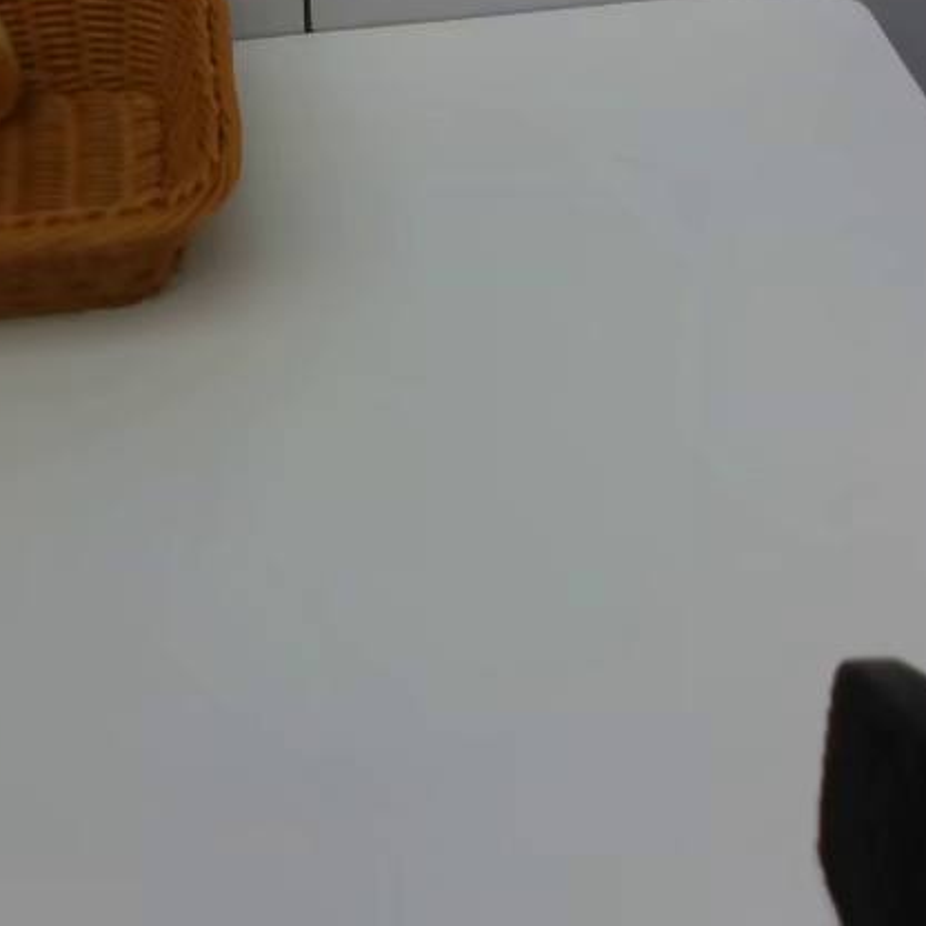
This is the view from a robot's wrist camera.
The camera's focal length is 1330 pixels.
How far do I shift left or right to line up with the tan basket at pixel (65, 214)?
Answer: Left 8.1 cm.
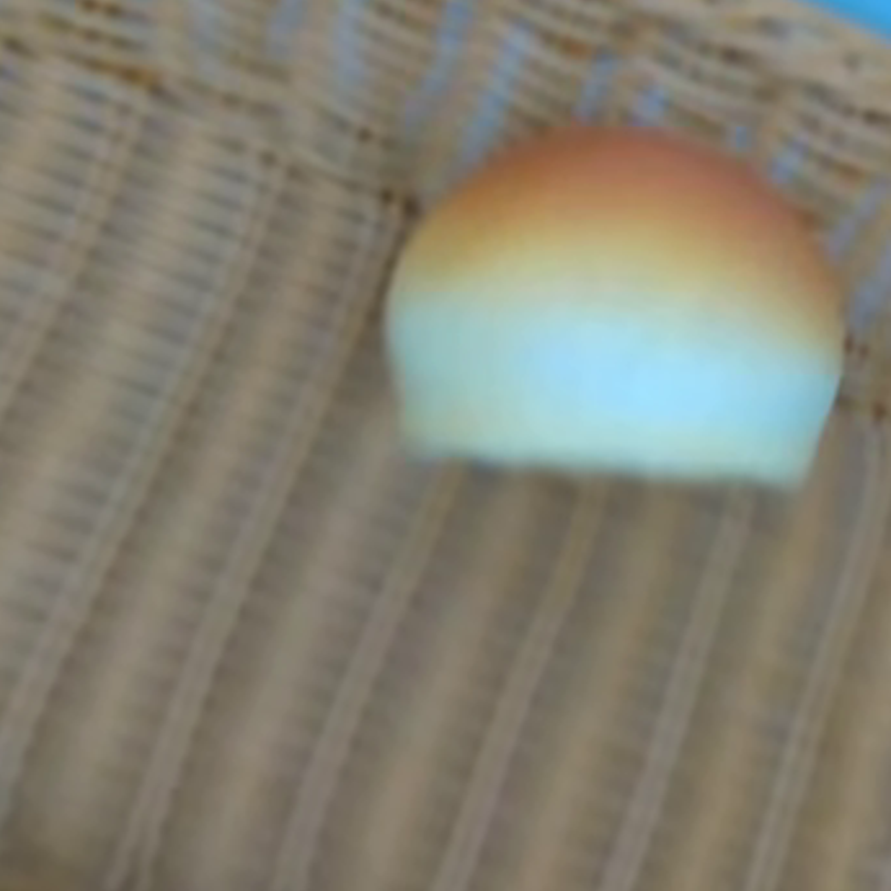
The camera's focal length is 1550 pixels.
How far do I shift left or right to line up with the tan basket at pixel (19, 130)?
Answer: Left 7.2 cm.
